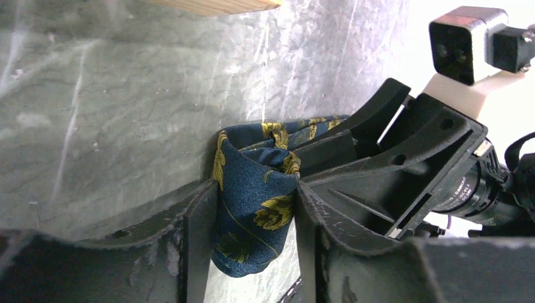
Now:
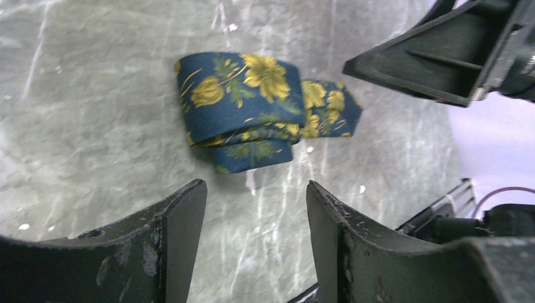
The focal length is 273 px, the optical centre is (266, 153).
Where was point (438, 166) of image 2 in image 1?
hidden
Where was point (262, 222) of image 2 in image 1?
hidden
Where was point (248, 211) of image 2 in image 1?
hidden
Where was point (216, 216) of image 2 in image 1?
hidden
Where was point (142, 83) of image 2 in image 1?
[183, 144]
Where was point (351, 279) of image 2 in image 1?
on the gripper
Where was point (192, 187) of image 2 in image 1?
on the gripper
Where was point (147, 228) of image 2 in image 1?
on the gripper
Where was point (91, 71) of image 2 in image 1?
[132, 141]
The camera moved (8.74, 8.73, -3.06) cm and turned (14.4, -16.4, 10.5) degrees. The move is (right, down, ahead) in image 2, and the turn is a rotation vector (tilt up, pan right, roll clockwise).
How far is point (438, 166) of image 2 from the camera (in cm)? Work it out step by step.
Same point in image 1: hidden, so can't triangulate
Estimated depth ≈ 54.1 cm
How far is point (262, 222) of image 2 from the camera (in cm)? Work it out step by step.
Same point in image 1: hidden, so can't triangulate
Estimated depth ≈ 23.9 cm
